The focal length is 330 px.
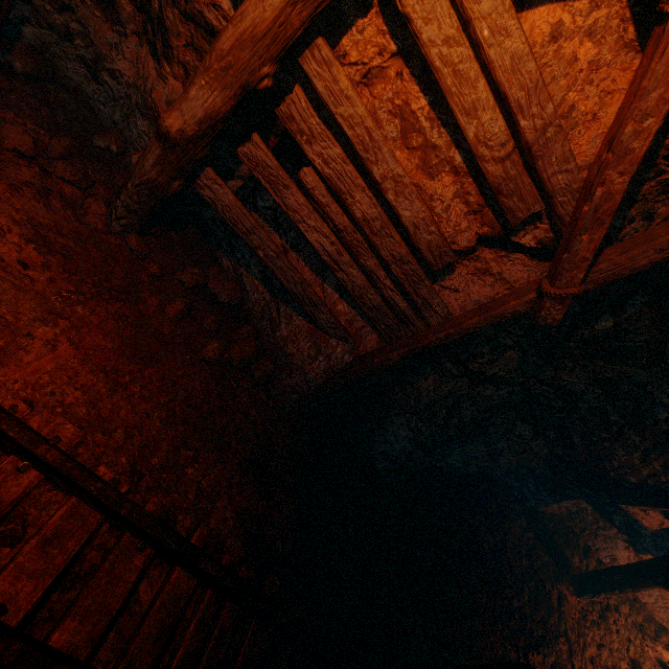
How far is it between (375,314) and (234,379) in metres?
1.62

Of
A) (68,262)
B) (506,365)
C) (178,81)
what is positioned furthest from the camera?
(506,365)

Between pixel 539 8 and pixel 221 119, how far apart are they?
2.21 meters

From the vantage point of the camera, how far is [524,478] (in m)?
5.46

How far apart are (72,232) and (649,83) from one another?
4024 millimetres

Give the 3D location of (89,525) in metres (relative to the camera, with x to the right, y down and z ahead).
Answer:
(-1.51, 1.17, 2.05)

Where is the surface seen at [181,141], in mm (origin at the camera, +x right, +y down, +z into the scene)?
(-1145, -1441, 2500)

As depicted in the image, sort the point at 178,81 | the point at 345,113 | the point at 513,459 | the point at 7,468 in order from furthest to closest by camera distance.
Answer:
the point at 513,459 → the point at 178,81 → the point at 345,113 → the point at 7,468

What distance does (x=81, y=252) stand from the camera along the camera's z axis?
2785 millimetres

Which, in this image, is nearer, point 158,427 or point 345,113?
point 345,113

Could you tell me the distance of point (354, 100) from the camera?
2400 millimetres

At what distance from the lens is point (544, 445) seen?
4809 millimetres

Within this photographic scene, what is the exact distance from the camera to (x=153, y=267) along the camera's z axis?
3.23 metres

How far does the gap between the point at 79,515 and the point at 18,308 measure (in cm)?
140

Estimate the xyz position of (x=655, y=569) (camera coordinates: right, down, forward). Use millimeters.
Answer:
(4238, 3094, 4410)

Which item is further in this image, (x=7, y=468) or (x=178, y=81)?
(x=178, y=81)

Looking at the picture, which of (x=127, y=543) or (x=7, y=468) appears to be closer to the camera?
(x=7, y=468)

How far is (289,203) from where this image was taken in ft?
9.70

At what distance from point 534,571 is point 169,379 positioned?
5669mm

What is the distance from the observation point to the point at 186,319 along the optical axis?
11.0 ft

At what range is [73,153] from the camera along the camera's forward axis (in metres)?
3.16

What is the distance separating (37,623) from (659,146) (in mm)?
4779

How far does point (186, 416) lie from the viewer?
2.97 m
